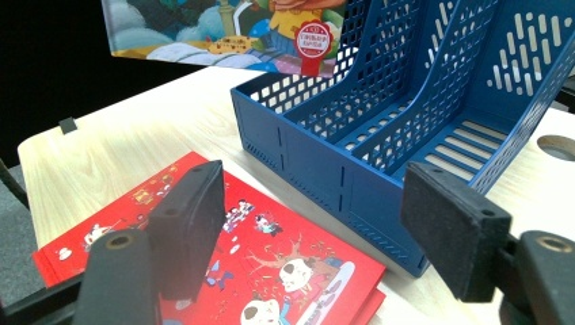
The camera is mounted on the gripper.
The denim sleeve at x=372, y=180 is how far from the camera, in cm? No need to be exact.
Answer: not found
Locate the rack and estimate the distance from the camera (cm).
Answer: x=379, y=136, 27 cm
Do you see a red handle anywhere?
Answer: no
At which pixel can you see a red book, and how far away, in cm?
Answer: x=271, y=257, 23 cm
